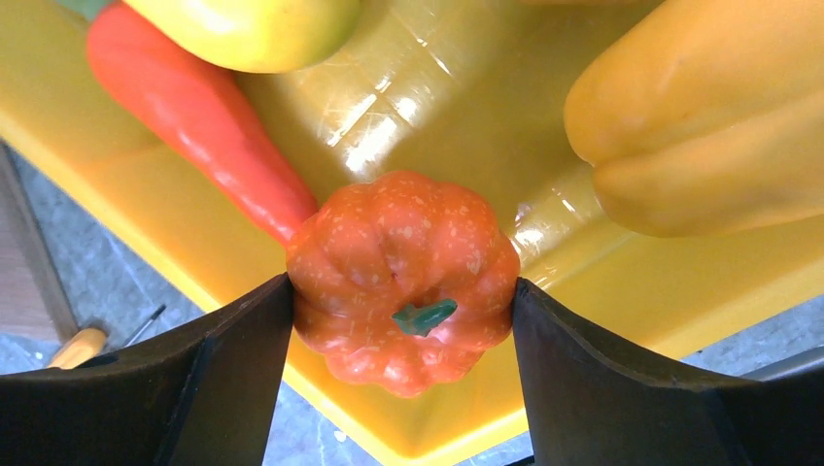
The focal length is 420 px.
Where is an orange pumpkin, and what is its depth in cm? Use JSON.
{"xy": [404, 264], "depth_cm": 12.3}
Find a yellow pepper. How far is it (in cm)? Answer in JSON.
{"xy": [694, 111], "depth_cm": 9.9}
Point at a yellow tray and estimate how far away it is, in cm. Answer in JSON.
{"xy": [433, 101], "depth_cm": 17.4}
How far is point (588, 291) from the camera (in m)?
0.175
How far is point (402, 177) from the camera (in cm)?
13.2
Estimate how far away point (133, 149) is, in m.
0.170
